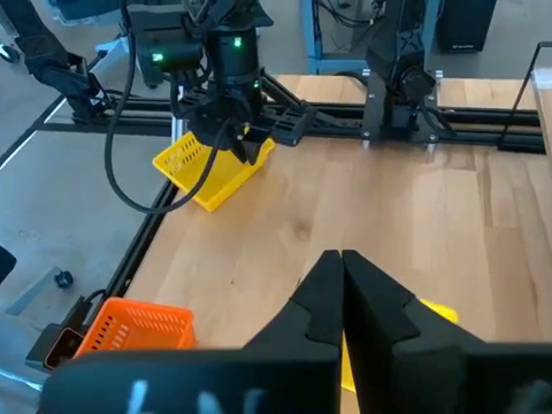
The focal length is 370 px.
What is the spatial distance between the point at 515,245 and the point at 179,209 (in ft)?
1.644

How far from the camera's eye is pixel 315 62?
6.862 ft

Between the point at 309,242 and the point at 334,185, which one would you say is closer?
the point at 309,242

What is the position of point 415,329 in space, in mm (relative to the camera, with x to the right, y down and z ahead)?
(23, 21, 60)

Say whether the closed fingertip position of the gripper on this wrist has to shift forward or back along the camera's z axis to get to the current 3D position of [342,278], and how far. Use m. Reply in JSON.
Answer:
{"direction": "back", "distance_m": 0.025}

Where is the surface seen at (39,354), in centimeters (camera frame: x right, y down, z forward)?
(-25.8, 16.2, 42.7)

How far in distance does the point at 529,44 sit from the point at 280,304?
2.506 m

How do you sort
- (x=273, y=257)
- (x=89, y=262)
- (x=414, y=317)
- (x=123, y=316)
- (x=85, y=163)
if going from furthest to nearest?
(x=85, y=163) > (x=89, y=262) > (x=273, y=257) > (x=123, y=316) > (x=414, y=317)

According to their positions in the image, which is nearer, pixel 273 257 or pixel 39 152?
pixel 273 257

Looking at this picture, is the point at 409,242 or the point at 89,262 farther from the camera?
the point at 89,262

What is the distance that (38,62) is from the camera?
0.716 metres

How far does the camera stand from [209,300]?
498 mm

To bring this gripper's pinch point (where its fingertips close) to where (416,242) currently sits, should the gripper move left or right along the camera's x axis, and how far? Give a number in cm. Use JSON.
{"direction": "right", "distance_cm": 17.7}

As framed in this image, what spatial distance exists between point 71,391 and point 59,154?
2460 mm

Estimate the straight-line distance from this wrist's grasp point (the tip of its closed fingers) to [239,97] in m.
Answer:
0.381

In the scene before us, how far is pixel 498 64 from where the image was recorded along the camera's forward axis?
201.8cm

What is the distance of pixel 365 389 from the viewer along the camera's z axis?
3.05 inches

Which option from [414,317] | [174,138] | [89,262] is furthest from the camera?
[89,262]

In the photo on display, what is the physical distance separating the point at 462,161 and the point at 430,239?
0.173 metres

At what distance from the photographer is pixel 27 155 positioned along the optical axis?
2.218 metres

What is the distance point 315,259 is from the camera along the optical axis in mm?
511

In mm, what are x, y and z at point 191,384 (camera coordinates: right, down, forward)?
(-8, 16, 35)

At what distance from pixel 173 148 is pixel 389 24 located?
0.371 metres

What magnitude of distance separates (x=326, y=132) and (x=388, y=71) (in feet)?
0.555

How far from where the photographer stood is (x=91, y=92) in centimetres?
75.1

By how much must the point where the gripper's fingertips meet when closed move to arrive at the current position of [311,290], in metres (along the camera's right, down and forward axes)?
(-0.013, -0.001, -0.031)

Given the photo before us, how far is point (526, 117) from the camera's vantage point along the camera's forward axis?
23.35 inches
